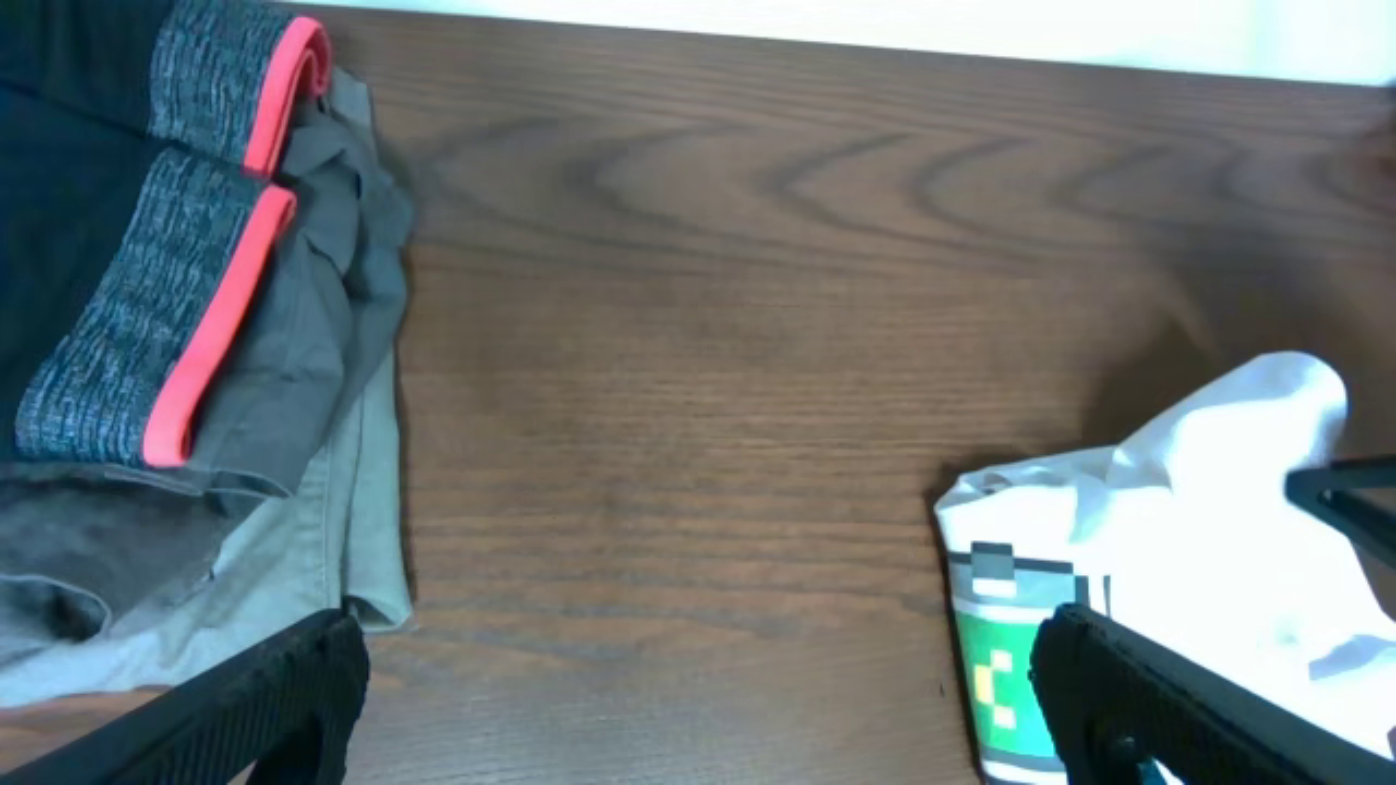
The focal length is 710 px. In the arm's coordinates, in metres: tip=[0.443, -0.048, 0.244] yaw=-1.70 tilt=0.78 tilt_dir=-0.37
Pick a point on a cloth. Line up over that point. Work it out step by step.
Cloth: pixel (1146, 530)
Spot straight below the gripper: (574, 619)
Error right in the picture ≈ 0.265 m
Error up in the picture ≈ 0.042 m
Picture right, in the arm's axes = (cos(yaw), sin(yaw)) = (cos(-1.70), sin(-1.70)) = (-0.129, -0.992)
Picture up, in the arm's axes = (-sin(yaw), cos(yaw)) = (0.992, -0.129)
Move = error right * picture right + error up * picture up = 0.265 * (-0.129, -0.992) + 0.042 * (0.992, -0.129) = (0.007, -0.268) m
Goal = tip + move = (0.443, -0.048) + (0.007, -0.268) = (0.450, -0.316) m
Length of the move = sqrt(0.007^2 + (-0.268)^2) = 0.268 m
Lined up to begin with (within 0.02 m)? 0.268 >= 0.02, so no
